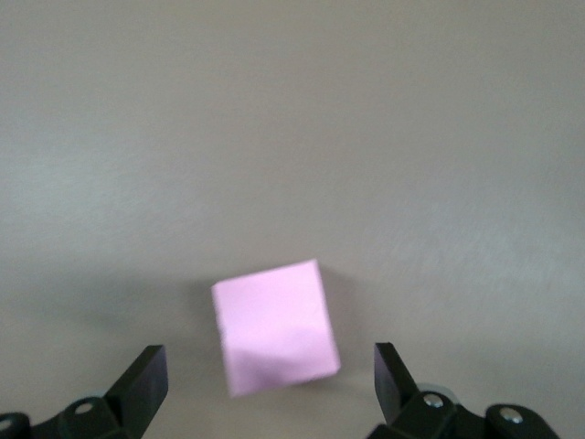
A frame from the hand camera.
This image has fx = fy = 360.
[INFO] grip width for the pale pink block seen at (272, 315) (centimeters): 6.1
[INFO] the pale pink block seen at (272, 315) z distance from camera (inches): 7.8
